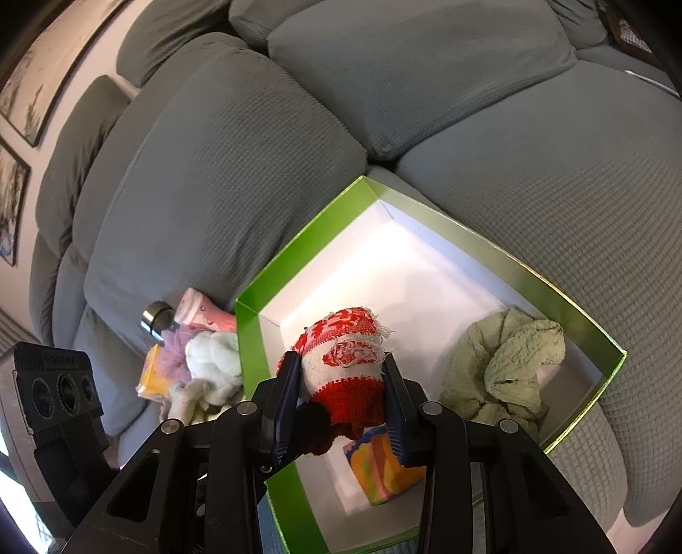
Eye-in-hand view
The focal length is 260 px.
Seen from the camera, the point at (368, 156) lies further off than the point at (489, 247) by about 26.8 centimeters.
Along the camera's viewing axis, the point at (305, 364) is 10.5 centimeters out.
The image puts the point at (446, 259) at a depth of 22.3 centimeters.
